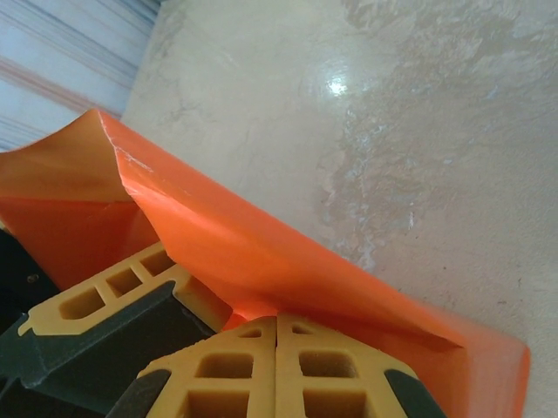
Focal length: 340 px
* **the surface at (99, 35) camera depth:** 631 mm.
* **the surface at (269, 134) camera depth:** 358 mm.
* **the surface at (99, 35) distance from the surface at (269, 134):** 486 mm.
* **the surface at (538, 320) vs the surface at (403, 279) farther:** The surface at (403, 279).
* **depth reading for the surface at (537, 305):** 183 mm.
